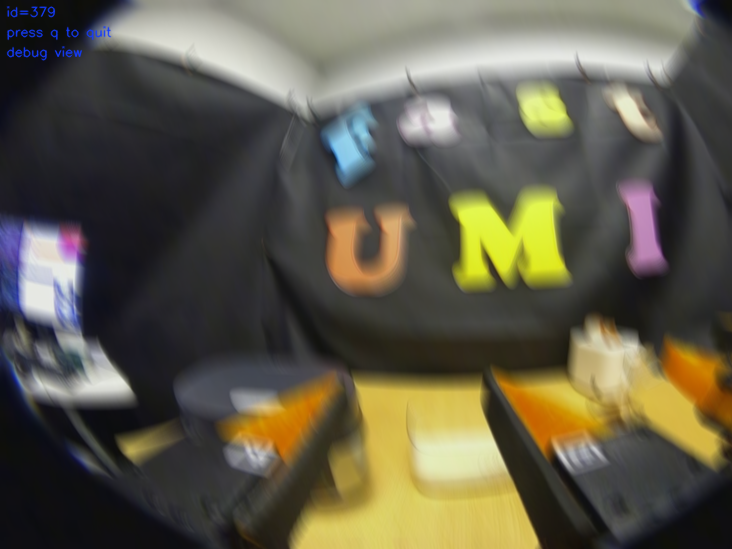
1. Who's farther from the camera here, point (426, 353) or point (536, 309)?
Point (426, 353).
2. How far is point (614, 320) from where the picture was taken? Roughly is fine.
Approx. 540 mm.
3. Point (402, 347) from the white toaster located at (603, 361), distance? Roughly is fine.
Approx. 557 mm.
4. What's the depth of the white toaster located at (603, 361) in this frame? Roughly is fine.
Approx. 417 mm.
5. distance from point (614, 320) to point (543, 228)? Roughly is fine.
Approx. 369 mm.
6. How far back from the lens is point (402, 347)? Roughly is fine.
Approx. 817 mm.
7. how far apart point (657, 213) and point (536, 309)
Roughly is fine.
Approx. 504 mm.
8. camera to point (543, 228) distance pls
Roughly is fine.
Approx. 652 mm.
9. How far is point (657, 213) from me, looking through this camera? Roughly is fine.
Approx. 457 mm.
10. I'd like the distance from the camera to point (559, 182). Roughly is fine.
Approx. 630 mm.
